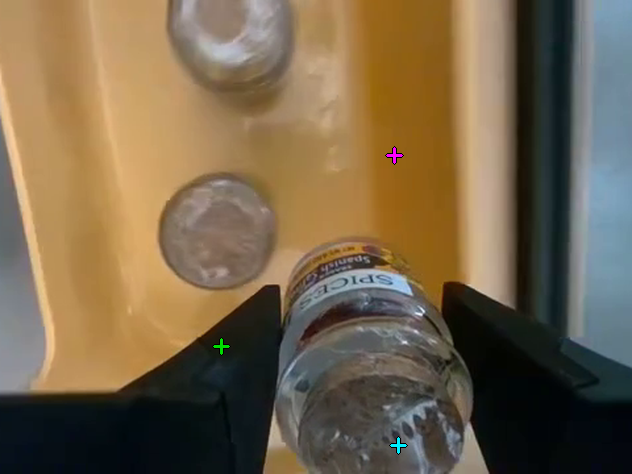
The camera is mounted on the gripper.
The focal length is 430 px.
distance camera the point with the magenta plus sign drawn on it Roughly 17.5 cm
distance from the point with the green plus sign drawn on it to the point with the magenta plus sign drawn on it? Roughly 12.5 cm
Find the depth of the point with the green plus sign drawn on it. Roughly 7.3 cm
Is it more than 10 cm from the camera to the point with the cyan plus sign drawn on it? No
